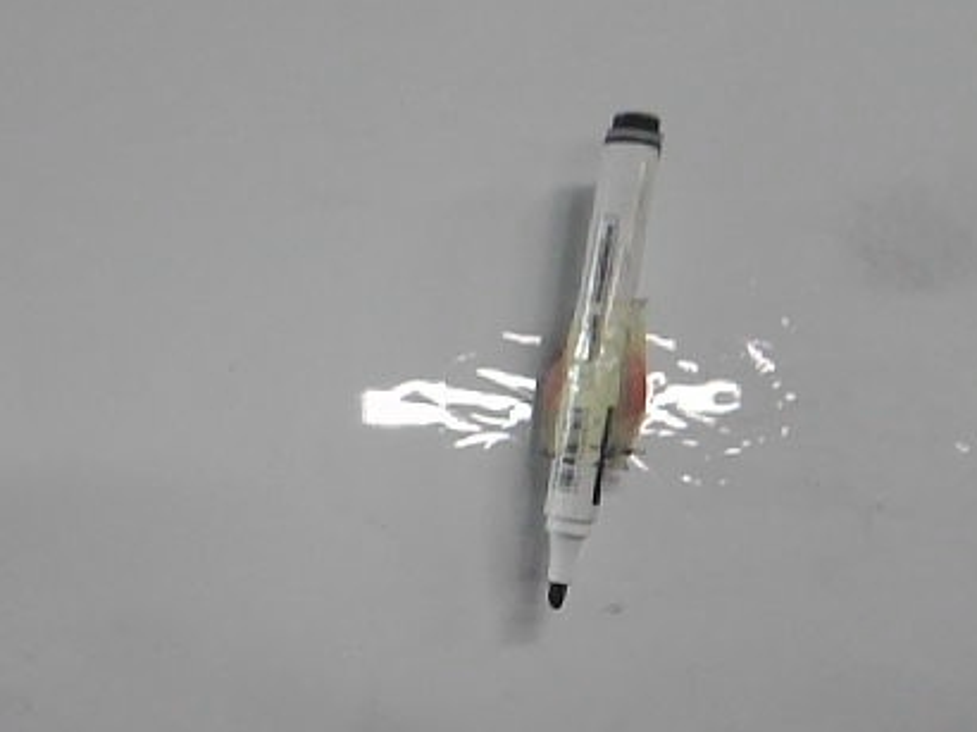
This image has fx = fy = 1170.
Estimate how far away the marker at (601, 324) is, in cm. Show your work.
Actual size ~ 11.1 cm
Endpoints: (588, 532), (615, 118)
Apparent size = sqrt((615 - 588)**2 + (532 - 118)**2) = 415 px
Depth = focal length * actual size / apparent size = 1170 * 11.1 / 415 = 31.3 cm
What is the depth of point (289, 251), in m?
0.332
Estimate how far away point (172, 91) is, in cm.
32.8
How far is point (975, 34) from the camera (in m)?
0.341
